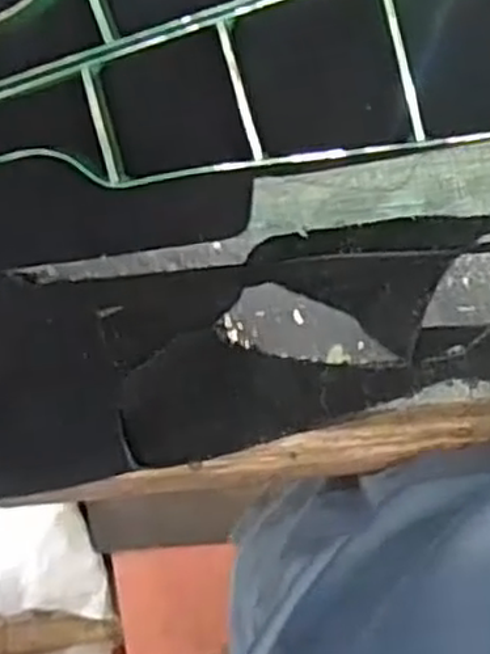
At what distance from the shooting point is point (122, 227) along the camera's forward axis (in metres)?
0.491

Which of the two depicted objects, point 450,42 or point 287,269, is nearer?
point 287,269

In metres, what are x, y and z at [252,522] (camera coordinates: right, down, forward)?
(0.006, 0.128, 0.599)

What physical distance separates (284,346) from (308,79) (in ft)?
0.513

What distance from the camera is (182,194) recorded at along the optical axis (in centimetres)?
47.3

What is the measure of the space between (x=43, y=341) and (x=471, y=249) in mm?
254

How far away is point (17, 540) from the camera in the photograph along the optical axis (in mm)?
1588

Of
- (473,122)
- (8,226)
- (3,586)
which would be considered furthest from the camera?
(3,586)

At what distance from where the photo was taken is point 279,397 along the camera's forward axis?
1.674 feet

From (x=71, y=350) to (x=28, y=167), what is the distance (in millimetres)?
110

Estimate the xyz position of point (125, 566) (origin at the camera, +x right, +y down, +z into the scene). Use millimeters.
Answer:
(-203, 406, 1565)

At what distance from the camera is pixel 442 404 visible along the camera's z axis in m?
0.495

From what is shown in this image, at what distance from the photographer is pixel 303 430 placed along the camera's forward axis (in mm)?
498

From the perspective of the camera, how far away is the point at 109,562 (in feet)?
5.267

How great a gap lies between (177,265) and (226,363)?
6.5 centimetres

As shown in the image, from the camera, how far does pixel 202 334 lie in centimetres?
51.8

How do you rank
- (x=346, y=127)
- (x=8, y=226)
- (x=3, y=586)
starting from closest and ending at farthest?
(x=346, y=127) → (x=8, y=226) → (x=3, y=586)

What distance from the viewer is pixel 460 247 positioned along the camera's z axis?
479 mm

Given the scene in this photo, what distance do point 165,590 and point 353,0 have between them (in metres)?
1.272

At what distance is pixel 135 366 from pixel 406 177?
0.193 m

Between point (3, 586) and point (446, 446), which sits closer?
point (446, 446)

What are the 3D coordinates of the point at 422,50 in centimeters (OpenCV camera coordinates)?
(11.6, -18.0, 53.9)

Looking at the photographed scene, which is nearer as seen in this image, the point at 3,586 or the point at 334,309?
the point at 334,309
